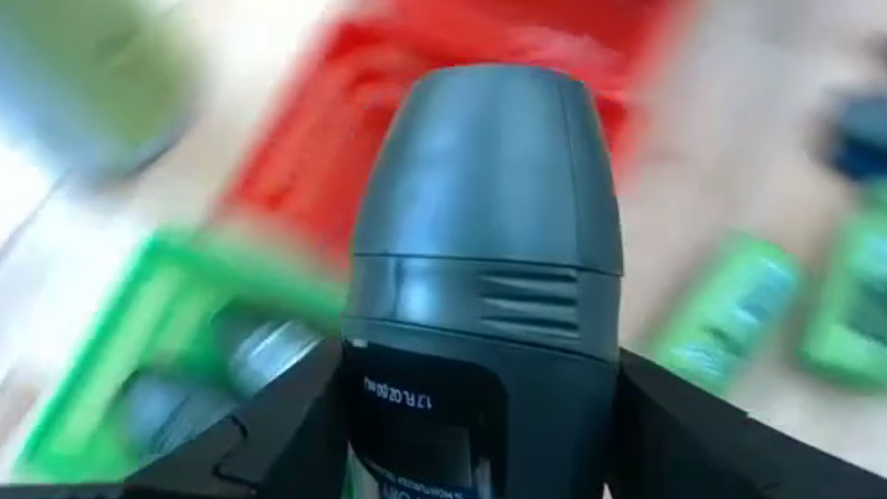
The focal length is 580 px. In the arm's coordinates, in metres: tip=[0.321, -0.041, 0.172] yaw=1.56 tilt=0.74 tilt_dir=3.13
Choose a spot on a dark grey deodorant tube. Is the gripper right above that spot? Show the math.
Dark grey deodorant tube: at (485, 207)
Where the gripper would land: (469, 366)
Error right in the image ≈ 0.001 m
Error up in the image ≈ 0.015 m
Image right, in the arm's axes = (cos(yaw), sin(yaw)) = (cos(1.56), sin(1.56)) = (0.011, 1.000)
Image up, in the arm's axes = (-sin(yaw), cos(yaw)) = (-1.000, 0.011)
Move = error right × image right + error up × image up = 0.001 × (0.011, 1.000) + 0.015 × (-1.000, 0.011) = (-0.015, 0.001) m
New position = tip + move = (0.321, -0.041) + (-0.015, 0.001) = (0.306, -0.040) m
Distance to move = √((-0.015)² + 0.001²) = 0.015 m
Lined up (within 0.02 m)? 0.015 < 0.02, so yes
